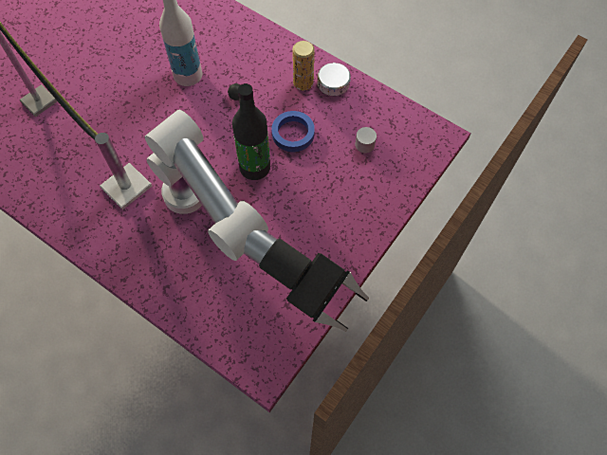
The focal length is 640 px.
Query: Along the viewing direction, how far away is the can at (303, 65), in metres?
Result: ~1.57 meters.
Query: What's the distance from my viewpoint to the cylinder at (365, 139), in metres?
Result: ~1.55 meters.
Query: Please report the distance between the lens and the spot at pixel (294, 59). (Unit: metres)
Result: ~1.56 meters.
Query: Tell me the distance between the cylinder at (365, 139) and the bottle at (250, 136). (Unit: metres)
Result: ~0.31 meters.
